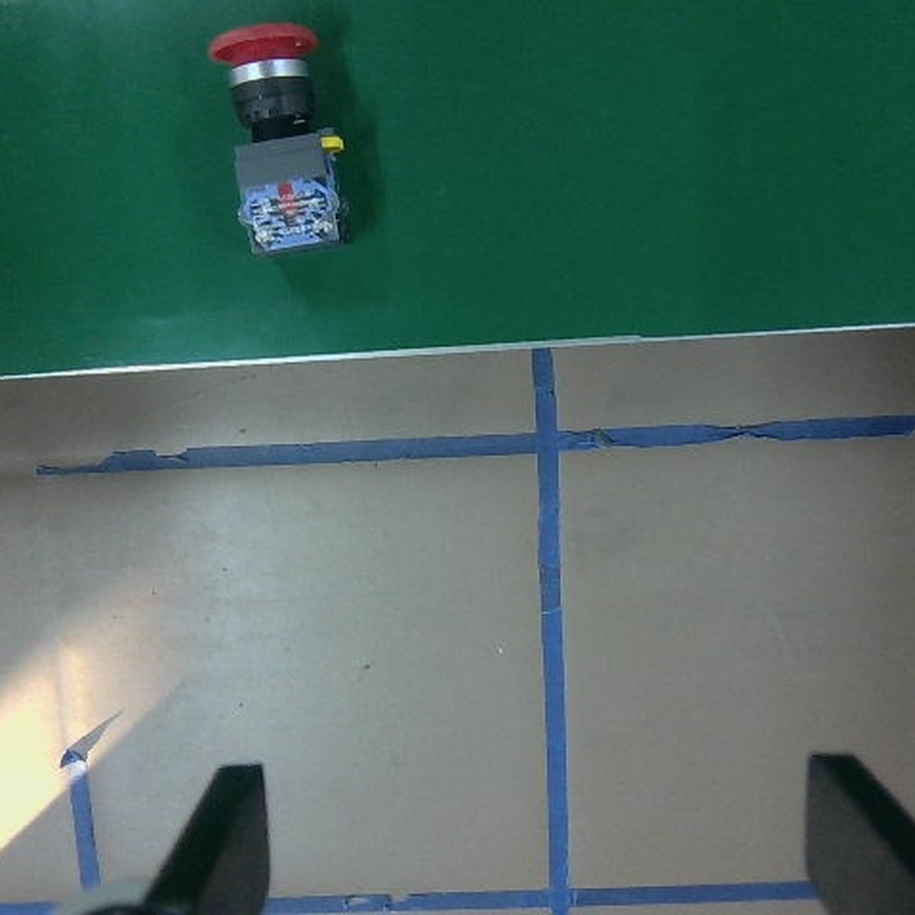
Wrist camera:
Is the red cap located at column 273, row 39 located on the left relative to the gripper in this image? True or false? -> True
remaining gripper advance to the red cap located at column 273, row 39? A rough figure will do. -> The red cap located at column 273, row 39: 17cm.
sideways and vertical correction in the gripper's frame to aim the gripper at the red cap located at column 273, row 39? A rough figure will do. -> Move the gripper 8cm left and 19cm up.
